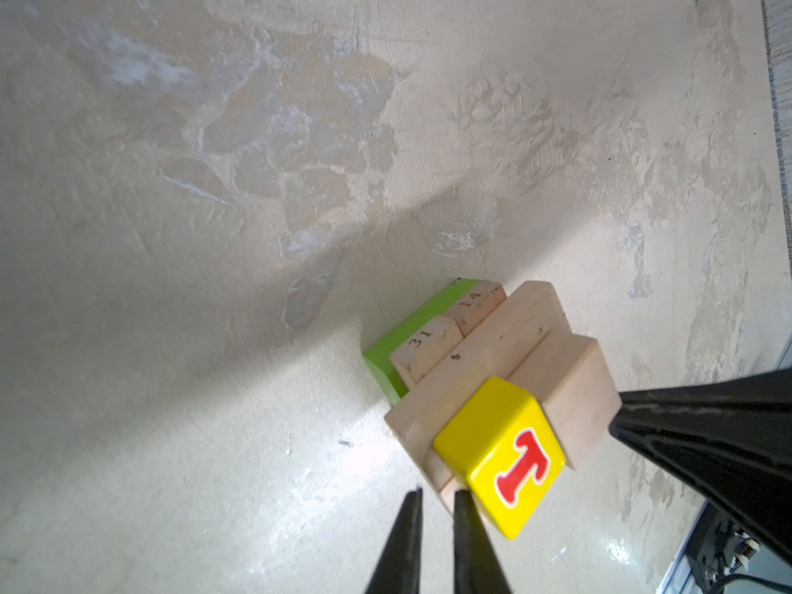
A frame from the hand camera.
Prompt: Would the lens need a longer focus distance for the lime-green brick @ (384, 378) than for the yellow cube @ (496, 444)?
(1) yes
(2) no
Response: (1)

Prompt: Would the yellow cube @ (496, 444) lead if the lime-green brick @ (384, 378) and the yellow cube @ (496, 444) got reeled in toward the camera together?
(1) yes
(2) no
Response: (1)

